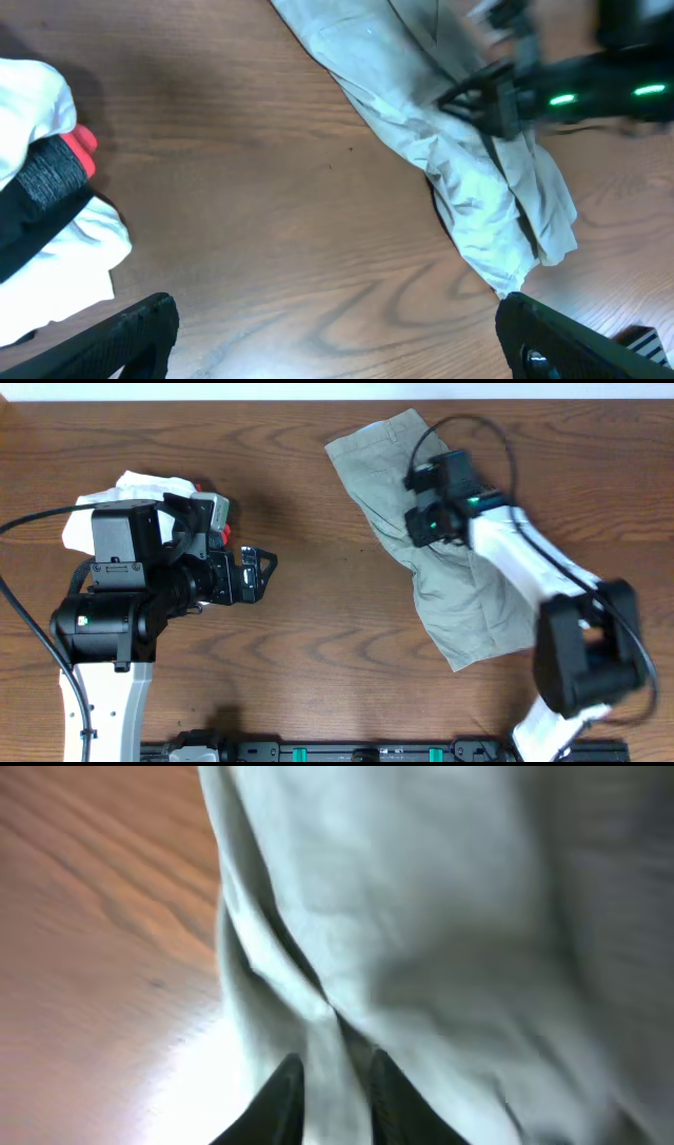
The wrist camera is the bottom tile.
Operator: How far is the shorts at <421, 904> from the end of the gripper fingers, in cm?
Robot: 9.9
